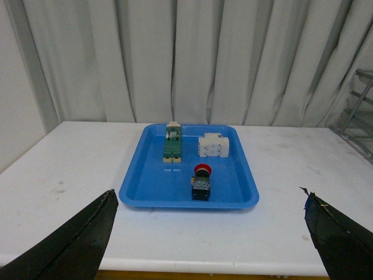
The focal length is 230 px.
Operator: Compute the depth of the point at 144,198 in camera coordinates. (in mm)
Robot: It's about 464 mm away.
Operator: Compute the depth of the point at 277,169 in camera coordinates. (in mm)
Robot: It's about 558 mm away.
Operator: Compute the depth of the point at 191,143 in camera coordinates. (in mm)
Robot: It's about 649 mm away.
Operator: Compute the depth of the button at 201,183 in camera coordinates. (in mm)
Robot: It's about 455 mm away.
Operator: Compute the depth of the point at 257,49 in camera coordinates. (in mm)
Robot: It's about 633 mm away.
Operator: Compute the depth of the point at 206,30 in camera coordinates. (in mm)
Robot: It's about 591 mm away.
